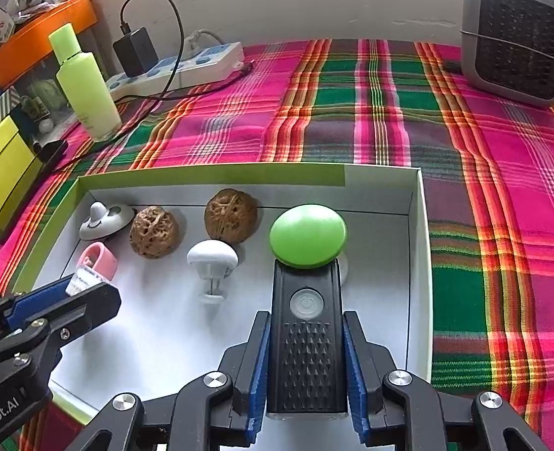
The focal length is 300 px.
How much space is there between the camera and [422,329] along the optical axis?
0.315 ft

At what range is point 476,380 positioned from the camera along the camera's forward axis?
99mm

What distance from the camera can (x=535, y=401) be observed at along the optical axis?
3.20 inches

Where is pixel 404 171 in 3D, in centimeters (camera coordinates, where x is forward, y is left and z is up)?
(13.6, -6.1, 2.7)

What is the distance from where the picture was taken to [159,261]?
17.7 cm

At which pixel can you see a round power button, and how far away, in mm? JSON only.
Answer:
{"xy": [307, 304], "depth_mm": 111}

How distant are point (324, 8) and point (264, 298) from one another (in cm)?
46.6

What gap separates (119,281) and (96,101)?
0.763ft

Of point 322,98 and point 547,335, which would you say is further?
point 322,98

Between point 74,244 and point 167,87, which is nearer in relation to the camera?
point 74,244

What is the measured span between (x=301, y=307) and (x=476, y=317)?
0.09 meters

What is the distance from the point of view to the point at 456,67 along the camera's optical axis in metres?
0.27

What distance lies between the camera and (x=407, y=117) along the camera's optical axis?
0.22 metres

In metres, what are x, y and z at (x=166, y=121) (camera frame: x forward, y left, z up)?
(0.287, 0.115, 0.107)

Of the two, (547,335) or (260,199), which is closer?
(547,335)

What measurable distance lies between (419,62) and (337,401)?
34.9 centimetres

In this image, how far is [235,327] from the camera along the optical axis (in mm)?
142

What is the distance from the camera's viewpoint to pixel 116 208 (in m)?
0.19
